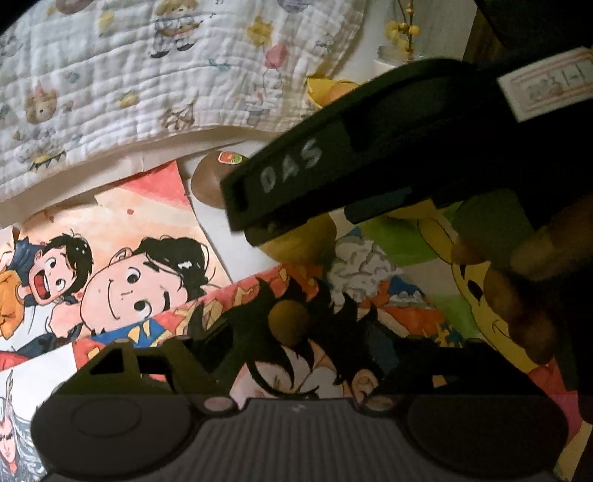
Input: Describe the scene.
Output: A black gripper reaches over a surface covered with colorful cartoon pictures. Several round, fruit-like objects lie around it, one of them brown with a small sticker. A white quilted cloth with a printed pattern is at the back, near some small yellow flowers.
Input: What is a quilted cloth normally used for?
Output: It is normally used as a soft cover or blanket to keep someone warm.
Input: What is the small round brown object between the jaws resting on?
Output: It is on a colorful cartoon picture of a character with black hair.
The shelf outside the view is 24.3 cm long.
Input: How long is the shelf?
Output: 24.3 cm
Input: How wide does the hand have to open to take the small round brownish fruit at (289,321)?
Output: Approximately 28 mm
